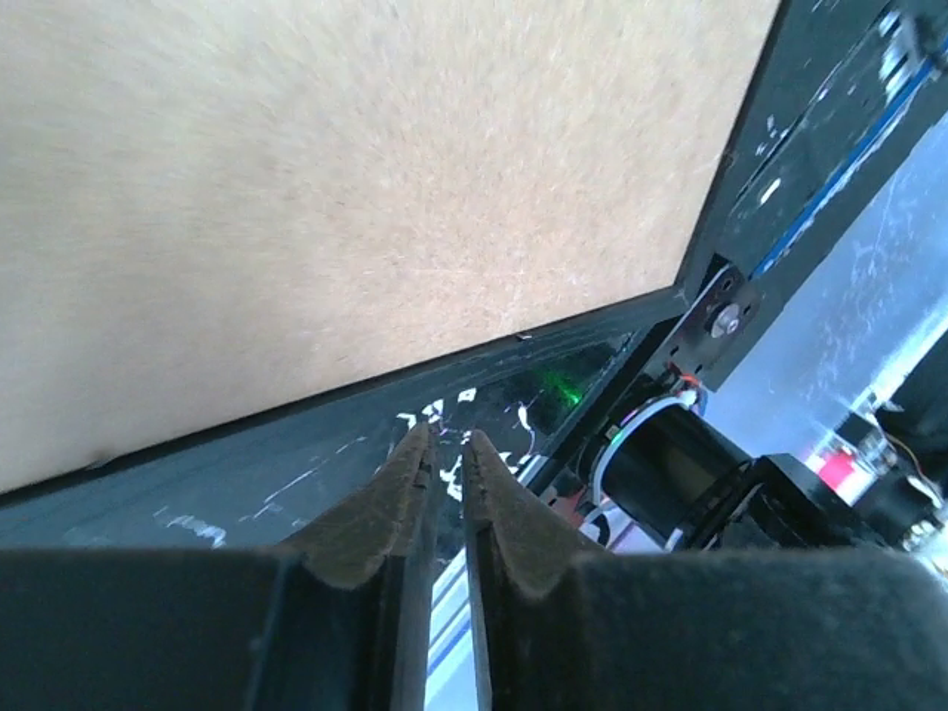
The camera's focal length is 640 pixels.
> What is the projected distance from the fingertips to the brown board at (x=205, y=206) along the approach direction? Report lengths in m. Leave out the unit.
0.033
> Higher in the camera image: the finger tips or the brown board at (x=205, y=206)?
the brown board at (x=205, y=206)
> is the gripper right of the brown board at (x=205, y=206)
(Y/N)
Y
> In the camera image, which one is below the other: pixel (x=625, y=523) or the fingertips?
pixel (x=625, y=523)
